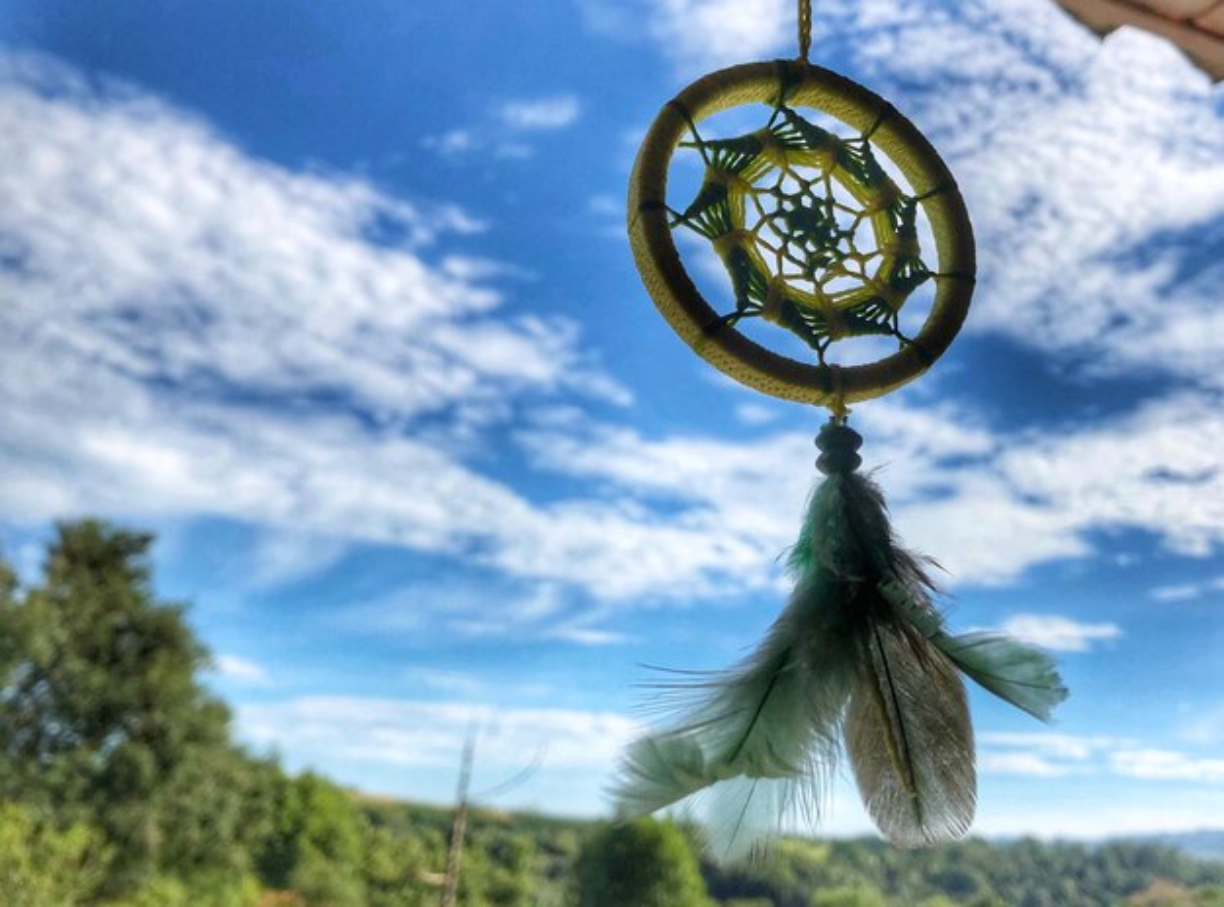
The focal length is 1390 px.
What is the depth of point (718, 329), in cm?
34.1
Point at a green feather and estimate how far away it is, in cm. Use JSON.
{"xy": [835, 692], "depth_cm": 30.8}
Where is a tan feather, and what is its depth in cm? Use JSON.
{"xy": [912, 739], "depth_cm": 30.5}
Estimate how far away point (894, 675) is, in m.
0.310
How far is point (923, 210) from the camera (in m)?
0.382
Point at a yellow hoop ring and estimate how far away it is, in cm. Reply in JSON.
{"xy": [726, 335], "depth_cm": 34.1}
